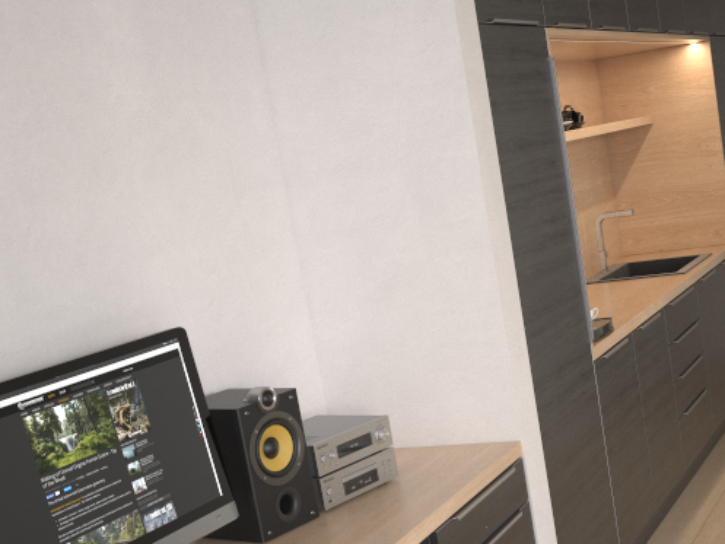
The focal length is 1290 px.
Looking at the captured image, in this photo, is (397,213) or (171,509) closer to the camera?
(171,509)

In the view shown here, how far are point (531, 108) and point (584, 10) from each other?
30.5 inches

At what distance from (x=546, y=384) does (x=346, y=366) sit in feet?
1.95

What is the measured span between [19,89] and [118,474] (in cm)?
84

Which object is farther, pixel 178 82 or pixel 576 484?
pixel 576 484

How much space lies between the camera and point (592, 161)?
21.2 feet

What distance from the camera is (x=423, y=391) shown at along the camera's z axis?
368 cm

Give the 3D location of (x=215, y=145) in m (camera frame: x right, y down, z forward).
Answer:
(-0.38, -0.33, 3.48)

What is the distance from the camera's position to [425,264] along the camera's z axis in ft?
11.9

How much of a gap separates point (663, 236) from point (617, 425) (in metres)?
2.49

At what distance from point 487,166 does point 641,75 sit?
10.9 feet

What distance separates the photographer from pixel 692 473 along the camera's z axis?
18.0 feet

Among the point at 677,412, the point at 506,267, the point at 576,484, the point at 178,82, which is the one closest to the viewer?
the point at 178,82

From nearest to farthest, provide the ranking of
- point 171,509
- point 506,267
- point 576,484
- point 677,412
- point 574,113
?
point 171,509 < point 506,267 < point 576,484 < point 677,412 < point 574,113

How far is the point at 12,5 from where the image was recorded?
286cm

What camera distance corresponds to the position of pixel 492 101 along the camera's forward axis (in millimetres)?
3644

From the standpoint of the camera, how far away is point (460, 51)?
3.47 m

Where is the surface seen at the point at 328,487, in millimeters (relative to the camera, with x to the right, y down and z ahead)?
(-83, 535, 3198)

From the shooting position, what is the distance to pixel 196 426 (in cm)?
295

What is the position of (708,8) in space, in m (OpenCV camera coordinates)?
(1.73, -1.32, 6.47)

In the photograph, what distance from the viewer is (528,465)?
359cm

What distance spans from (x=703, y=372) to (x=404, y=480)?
2.68 m

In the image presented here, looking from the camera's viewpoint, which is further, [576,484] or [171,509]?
[576,484]
